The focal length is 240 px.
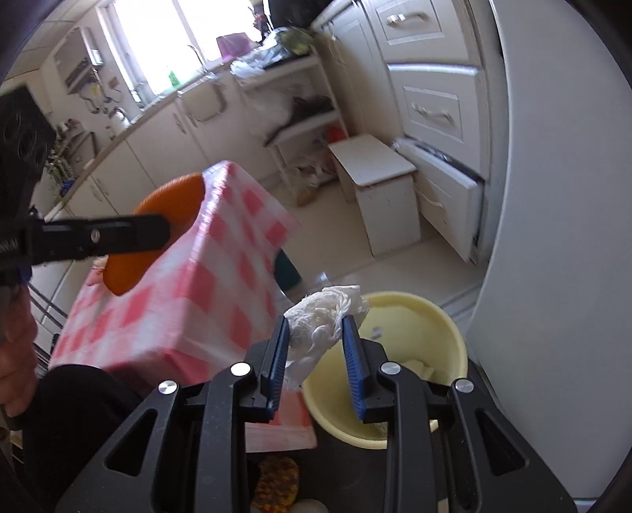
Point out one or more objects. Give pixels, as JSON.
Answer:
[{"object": "peel", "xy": [174, 197]}, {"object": "crumpled white tissue", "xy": [324, 310]}]

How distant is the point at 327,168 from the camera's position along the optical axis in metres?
1.06

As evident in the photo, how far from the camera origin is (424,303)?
0.31 meters

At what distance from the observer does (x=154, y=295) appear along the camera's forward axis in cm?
24.2

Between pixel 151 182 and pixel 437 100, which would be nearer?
pixel 437 100

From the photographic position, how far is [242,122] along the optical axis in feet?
3.33

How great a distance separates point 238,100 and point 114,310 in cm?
108.8

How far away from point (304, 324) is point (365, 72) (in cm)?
81.2

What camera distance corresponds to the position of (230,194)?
0.42 m

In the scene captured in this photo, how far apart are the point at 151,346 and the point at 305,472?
1.427 feet

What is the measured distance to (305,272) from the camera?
0.80 metres

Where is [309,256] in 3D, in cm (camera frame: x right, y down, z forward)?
(-2.3, -2.8, 83.8)

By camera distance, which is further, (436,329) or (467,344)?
(467,344)

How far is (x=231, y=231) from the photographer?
37.4 centimetres

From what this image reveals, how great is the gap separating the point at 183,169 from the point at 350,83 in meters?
0.96

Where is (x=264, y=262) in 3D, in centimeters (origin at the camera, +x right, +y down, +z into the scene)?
(-10.9, -0.4, 51.0)

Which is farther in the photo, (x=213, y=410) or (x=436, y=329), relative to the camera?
(x=436, y=329)

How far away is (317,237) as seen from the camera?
0.89 metres
